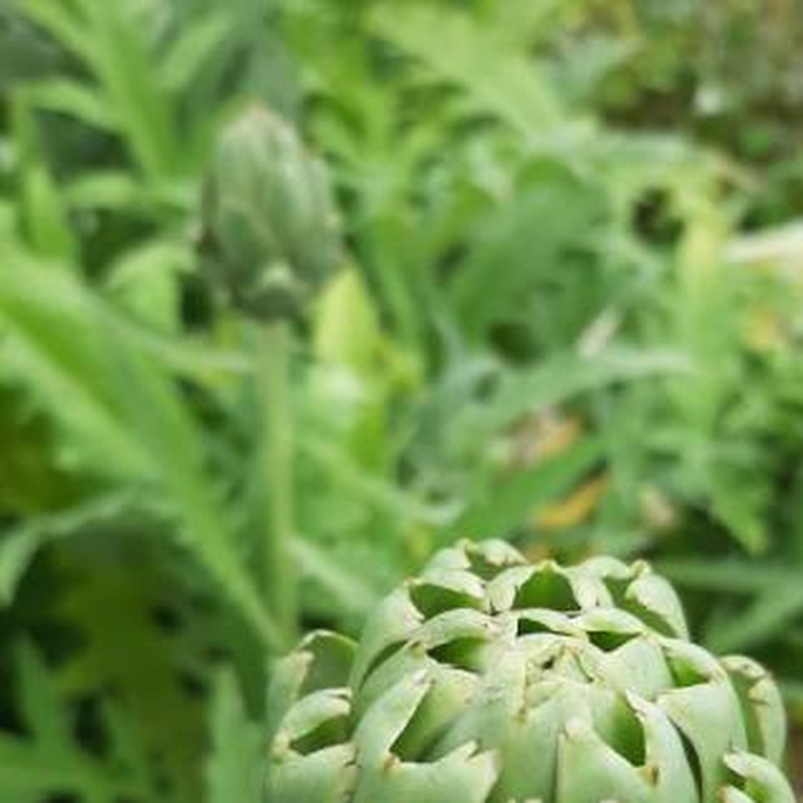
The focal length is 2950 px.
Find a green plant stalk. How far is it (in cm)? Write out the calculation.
Location: (276, 470)
Edge pixels: (273, 321), (284, 647)
Apparent size = sqrt((284 - 273)^2 + (647 - 321)^2) = 326 px
Physical size: about 11.0 cm
Depth = focal length * physical size / apparent size = 2950 * 11.0 / 326 = 99.5 cm
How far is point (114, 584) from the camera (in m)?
1.139
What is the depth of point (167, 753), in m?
1.134
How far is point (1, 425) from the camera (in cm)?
115.9
